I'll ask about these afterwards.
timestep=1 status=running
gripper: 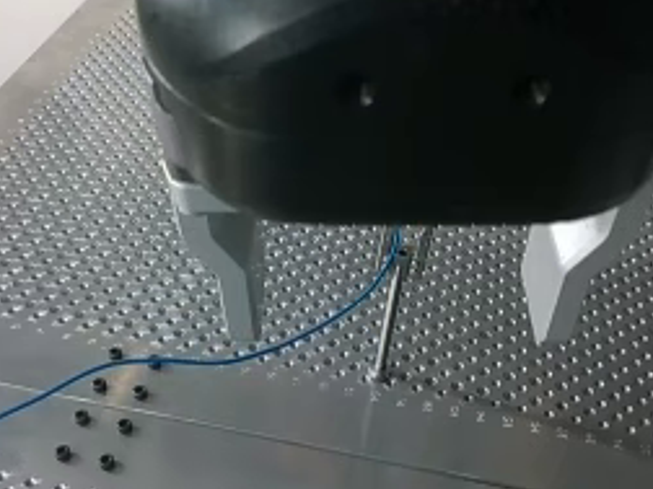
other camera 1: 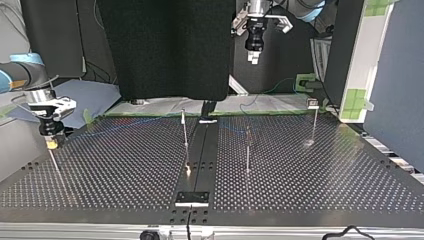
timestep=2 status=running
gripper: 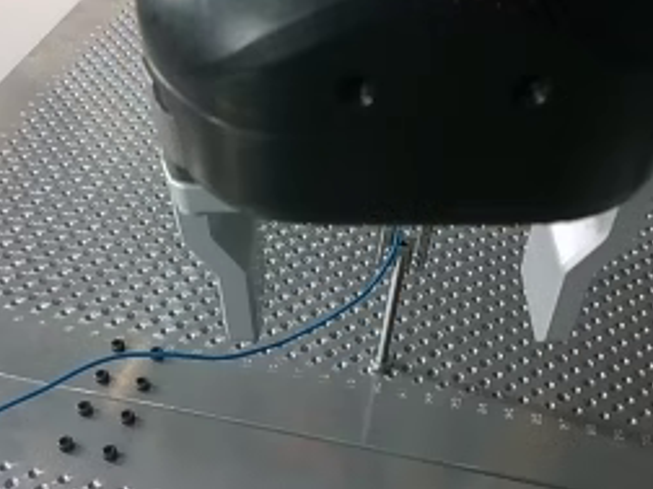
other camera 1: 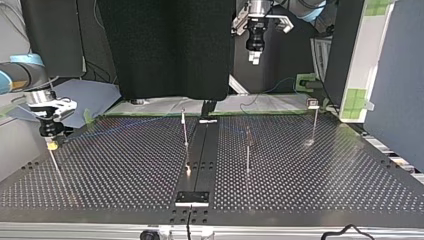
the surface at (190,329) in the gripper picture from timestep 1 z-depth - 0.618 metres
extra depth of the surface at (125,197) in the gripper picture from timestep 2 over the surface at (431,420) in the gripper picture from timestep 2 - 0.165 metres
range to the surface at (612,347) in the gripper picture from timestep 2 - 0.633 metres
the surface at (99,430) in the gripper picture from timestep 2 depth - 0.537 metres
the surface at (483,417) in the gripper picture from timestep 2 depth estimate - 0.570 metres
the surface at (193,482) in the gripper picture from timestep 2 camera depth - 0.512 metres
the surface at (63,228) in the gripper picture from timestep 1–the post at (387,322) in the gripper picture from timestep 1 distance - 0.313 metres
